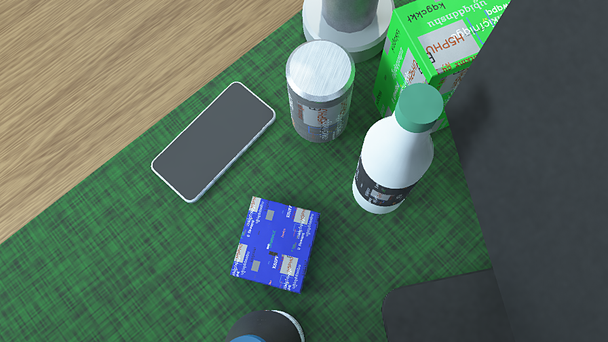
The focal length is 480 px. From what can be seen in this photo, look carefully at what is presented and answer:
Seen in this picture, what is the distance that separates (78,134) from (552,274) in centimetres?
148.1

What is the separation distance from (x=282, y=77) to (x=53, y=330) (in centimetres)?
37.8

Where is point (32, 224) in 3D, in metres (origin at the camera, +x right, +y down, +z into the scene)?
(-0.305, 0.060, 0.546)

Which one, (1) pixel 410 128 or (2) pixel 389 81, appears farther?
(2) pixel 389 81

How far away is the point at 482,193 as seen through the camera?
1.258ft

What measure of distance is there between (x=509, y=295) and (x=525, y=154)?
0.414ft

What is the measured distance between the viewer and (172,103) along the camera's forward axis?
151.9cm

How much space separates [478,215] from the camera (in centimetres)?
40.1

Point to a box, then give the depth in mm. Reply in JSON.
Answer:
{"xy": [275, 245], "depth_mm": 503}

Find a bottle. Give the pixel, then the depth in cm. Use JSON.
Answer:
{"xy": [397, 150], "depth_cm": 37.4}

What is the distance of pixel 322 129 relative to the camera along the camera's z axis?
518mm

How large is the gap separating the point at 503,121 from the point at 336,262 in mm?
260

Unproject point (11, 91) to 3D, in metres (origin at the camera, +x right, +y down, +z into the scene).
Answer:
(-0.931, -0.252, 1.545)

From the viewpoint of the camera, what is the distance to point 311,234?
0.505m

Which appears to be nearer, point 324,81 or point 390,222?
point 324,81

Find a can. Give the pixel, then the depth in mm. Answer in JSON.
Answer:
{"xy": [319, 89], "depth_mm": 449}

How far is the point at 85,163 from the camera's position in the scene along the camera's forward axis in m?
1.471

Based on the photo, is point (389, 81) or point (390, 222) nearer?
point (389, 81)

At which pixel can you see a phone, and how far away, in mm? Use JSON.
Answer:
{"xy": [213, 142], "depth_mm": 559}

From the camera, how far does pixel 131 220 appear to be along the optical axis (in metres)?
0.544

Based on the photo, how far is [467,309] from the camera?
0.498 metres
